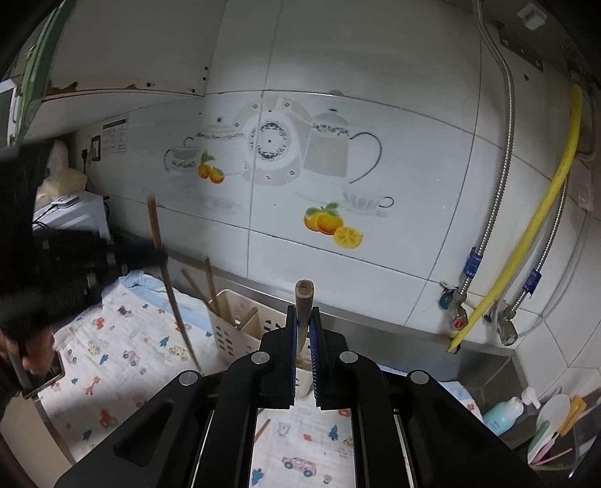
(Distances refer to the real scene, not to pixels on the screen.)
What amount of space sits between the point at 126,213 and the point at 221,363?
51.0 cm

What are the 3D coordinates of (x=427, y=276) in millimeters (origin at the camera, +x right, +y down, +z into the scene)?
(215, 36, 348)

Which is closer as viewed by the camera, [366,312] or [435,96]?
[435,96]

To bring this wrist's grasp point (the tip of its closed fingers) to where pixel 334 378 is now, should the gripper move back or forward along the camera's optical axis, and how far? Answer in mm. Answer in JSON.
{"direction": "back", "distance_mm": 58}

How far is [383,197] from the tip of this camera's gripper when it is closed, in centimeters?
25.8

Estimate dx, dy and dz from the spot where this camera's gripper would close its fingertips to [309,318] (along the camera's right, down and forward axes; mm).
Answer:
(4, -4, -14)

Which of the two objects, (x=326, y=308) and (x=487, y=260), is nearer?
(x=487, y=260)

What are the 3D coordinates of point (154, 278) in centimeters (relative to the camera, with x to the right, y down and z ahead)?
(-39.3, 6.2, 53.4)

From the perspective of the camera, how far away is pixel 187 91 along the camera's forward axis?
0.927 ft

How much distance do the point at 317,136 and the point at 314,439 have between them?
47.7 centimetres

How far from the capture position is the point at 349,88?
0.263 metres

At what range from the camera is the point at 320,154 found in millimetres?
322

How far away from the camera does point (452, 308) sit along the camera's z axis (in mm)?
302

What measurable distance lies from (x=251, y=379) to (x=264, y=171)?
347 millimetres

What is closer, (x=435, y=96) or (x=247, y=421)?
(x=247, y=421)

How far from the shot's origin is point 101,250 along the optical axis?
12.7 centimetres

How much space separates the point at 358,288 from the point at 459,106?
0.350 meters

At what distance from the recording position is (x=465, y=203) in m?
0.278

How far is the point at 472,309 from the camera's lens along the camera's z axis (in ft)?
1.109

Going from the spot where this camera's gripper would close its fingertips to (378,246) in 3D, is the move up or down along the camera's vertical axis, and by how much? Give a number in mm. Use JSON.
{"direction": "up", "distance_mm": 50}

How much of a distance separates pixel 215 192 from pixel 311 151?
7.85 inches

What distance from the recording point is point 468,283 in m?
0.290

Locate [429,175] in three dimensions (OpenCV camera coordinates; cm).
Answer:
(18.8, -11.5, 28.3)

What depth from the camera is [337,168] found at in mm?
324

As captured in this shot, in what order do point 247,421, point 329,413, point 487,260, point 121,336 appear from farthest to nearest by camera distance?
point 121,336 > point 329,413 > point 487,260 > point 247,421

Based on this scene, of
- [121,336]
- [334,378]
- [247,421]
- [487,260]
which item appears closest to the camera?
[247,421]

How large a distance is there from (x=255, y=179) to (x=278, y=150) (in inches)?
2.55
